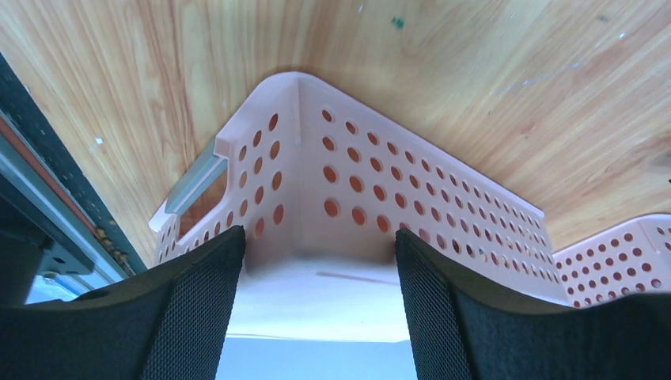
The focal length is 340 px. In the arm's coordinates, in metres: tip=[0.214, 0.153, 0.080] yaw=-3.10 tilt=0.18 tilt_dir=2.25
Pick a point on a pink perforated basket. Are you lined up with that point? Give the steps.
Pink perforated basket: at (339, 180)
Where the gripper would land: (318, 232)
Offset right in the image ≈ 0.010 m
Offset up in the image ≈ 0.021 m
Image right, in the arm's axes = (cos(yaw), sin(yaw)) = (cos(-3.10), sin(-3.10)) = (-0.999, -0.042)
Image up, in the arm's axes = (-sin(yaw), cos(yaw)) = (0.042, -0.999)
Move = offset right * image right + offset up * image up = 0.010 * (-0.999, -0.042) + 0.021 * (0.042, -0.999) = (-0.009, -0.021) m
Target = tip + move = (0.214, 0.153) + (-0.009, -0.021) = (0.205, 0.132) m
Length of the move = sqrt((-0.009)^2 + (-0.021)^2) = 0.023 m
Lined up (within 0.02 m)? 0.023 >= 0.02, so no
